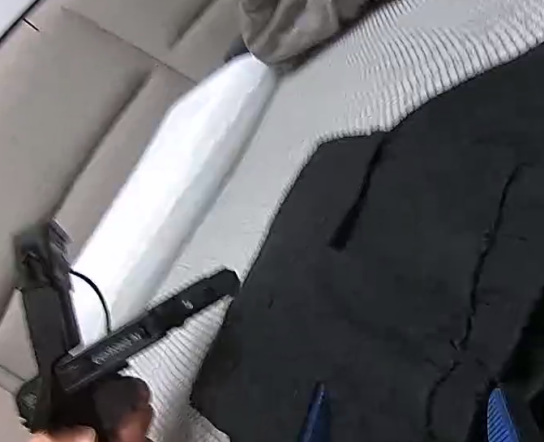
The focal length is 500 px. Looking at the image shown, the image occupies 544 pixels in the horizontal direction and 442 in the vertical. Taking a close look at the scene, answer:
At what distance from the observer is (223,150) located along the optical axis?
948 millimetres

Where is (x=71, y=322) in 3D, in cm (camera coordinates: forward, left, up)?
(32.6, 14.3, -6.5)

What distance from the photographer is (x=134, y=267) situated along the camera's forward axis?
84.6 centimetres

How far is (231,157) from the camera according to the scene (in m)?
0.952

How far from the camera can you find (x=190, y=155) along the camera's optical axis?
95.1 cm

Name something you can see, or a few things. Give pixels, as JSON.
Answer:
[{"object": "pants", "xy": [465, 244]}, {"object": "beige headboard", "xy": [45, 137]}]

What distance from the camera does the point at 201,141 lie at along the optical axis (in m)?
0.964

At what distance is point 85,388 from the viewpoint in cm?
31.1

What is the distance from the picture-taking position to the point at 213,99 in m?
1.035

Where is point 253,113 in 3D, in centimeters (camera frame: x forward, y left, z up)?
(99.3, 4.3, 21.3)

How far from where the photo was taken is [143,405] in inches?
12.93
